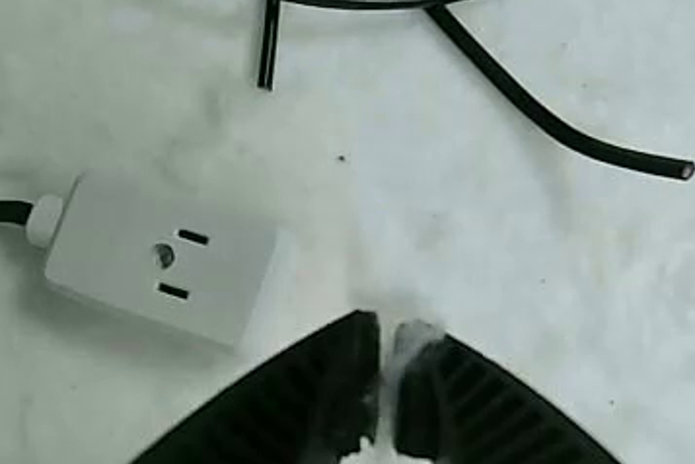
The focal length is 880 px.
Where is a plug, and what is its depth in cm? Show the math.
Location: (180, 264)
Edges: (32, 220), (266, 287)
Apparent size = √((266 − 32)² + (287 − 220)²) = 243 px
Actual size ≈ 5.3 cm
Distance from the camera = focal length × actual size ÷ apparent size = 880 × 5.3 ÷ 243 = 19.2 cm
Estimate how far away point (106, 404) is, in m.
0.196
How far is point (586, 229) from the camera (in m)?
0.207
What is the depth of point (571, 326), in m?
0.203
